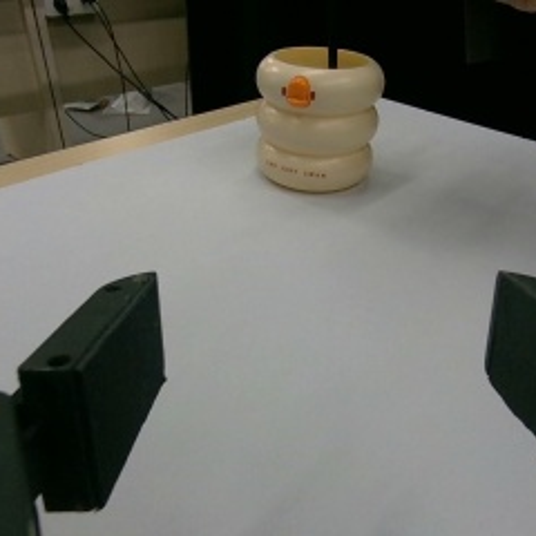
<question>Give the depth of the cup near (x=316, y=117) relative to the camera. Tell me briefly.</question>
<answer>Along the camera's viewing axis, the cup near (x=316, y=117) is 14.6 in out.</answer>
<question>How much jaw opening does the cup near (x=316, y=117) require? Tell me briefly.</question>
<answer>The width of the cup near (x=316, y=117) is 3.9 in.</answer>
